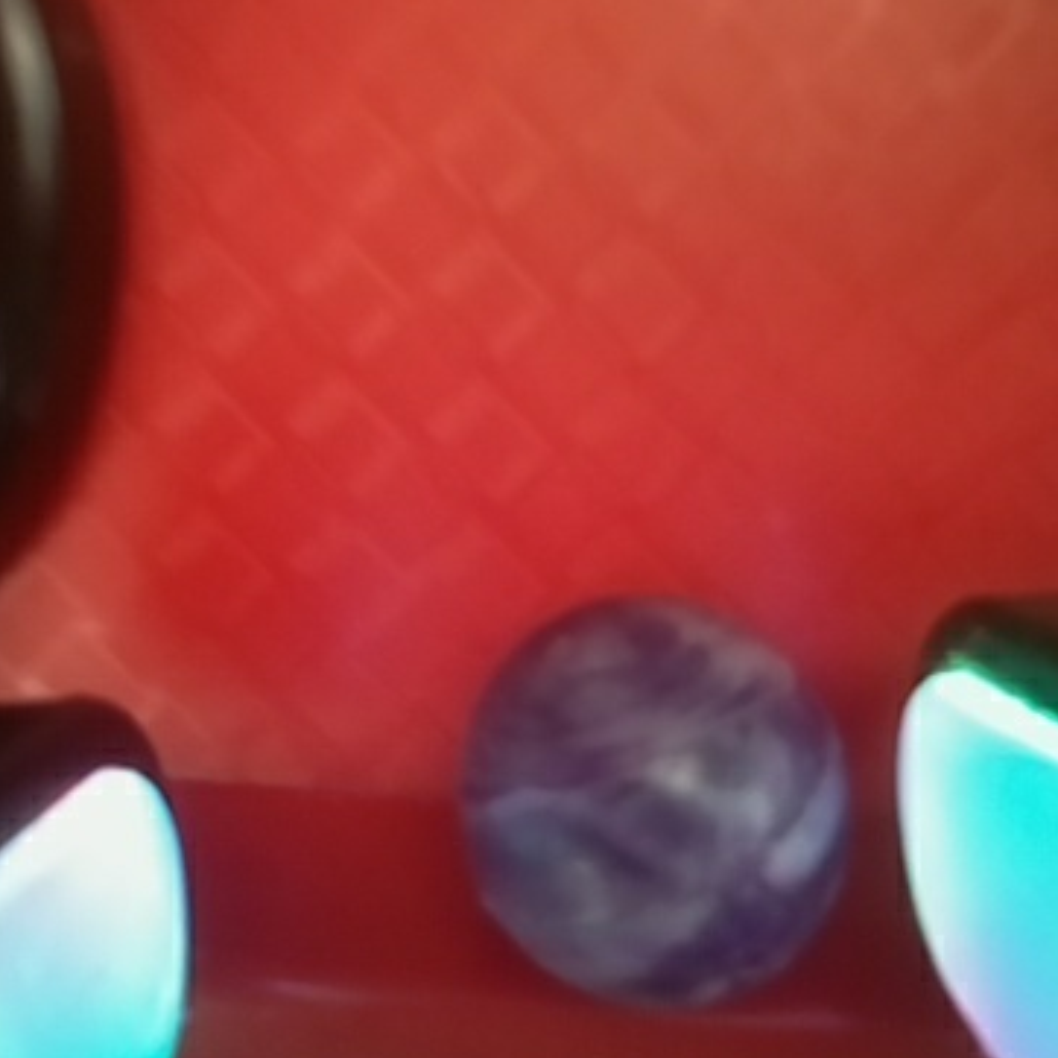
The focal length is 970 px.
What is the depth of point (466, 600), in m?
0.079
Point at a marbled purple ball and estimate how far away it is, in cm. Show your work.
Location: (656, 770)
Endpoints: (656, 600), (656, 1003)
Size in pixels = 1003 − 600 = 403 px
Real size ≈ 2.4 cm
Depth = focal length × real size ÷ size in pixels = 970 × 2.4 ÷ 403 = 5.8 cm
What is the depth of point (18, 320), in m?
0.069
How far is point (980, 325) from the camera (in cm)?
7.4
